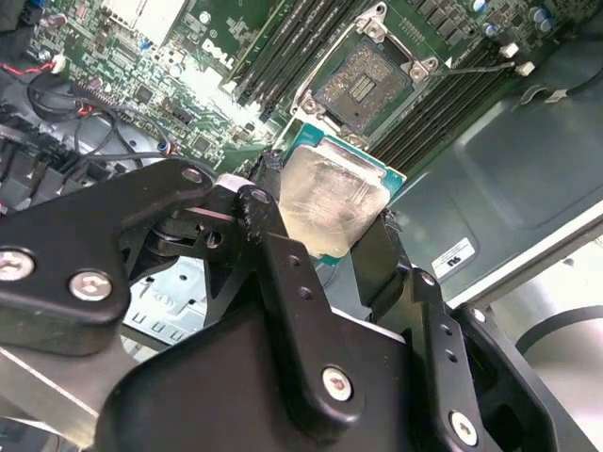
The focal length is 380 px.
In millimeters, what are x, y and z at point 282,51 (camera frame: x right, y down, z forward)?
(-13, -128, 275)

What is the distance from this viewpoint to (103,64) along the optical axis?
0.933ft

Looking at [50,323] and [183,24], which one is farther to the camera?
[183,24]

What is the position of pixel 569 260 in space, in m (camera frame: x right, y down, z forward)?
(0.270, 0.036, 0.370)

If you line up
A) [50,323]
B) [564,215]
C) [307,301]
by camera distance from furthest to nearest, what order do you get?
[564,215], [307,301], [50,323]

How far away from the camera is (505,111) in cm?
29.1

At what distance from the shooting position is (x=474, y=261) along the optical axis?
23.1 cm

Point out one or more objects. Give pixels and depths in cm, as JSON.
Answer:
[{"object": "cpu", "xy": [330, 201], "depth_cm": 14.3}]

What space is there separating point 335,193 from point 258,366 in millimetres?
86

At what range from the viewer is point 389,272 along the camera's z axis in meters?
0.13

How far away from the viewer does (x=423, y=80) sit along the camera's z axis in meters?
0.28

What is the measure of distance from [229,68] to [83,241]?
250mm

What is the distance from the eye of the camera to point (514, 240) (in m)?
0.21

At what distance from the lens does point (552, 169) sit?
22.3 cm

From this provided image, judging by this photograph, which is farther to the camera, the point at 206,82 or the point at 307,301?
the point at 206,82

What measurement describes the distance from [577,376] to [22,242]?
38.2cm

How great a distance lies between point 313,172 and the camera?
0.14m

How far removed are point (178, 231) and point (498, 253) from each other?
0.19m
